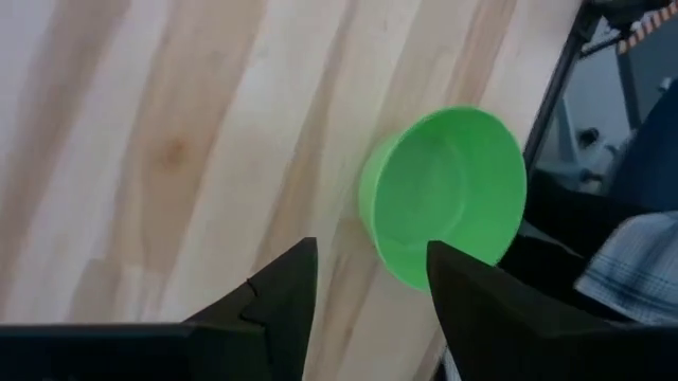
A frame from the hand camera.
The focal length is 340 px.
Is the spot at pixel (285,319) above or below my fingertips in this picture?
below
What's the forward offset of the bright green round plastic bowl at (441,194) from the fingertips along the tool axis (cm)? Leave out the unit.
15.4
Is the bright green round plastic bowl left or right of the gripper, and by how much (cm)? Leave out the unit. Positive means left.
-6.6
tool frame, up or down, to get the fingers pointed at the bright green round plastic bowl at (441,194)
down
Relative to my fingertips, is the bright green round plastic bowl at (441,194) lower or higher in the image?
higher
